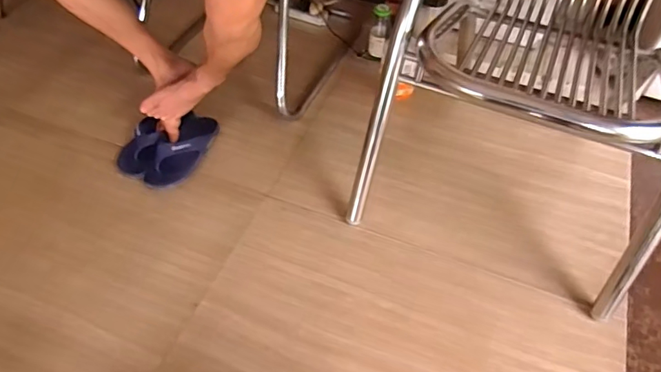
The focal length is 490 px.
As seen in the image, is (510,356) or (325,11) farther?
(325,11)

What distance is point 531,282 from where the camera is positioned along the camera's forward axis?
100.9 cm

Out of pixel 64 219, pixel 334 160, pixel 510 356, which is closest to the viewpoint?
pixel 510 356

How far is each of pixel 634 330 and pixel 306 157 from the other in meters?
0.815

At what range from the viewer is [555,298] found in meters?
0.980

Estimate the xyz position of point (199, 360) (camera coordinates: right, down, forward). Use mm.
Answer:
(-246, 327, 914)

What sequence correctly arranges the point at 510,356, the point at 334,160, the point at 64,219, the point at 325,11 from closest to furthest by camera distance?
the point at 510,356, the point at 64,219, the point at 334,160, the point at 325,11

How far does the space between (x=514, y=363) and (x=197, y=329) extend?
0.607 meters

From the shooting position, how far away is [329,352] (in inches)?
36.23

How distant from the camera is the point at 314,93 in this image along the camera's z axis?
1396mm

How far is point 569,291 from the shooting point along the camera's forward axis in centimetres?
99.1

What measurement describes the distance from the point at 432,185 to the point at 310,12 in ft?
2.484

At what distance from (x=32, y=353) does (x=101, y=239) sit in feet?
0.834

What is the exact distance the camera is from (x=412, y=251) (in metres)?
1.093

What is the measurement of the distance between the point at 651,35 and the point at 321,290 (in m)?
1.101

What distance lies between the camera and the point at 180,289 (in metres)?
1.002

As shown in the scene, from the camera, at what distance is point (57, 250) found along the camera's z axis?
1.035 m

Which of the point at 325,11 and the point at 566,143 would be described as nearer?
the point at 566,143

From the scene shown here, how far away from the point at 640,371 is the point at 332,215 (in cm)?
68.4

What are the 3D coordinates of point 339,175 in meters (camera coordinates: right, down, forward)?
(0.022, -0.027, 1.220)

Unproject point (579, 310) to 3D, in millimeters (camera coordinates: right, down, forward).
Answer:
(497, 248, 968)

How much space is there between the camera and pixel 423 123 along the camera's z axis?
135.8 centimetres

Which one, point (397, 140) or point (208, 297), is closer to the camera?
point (208, 297)
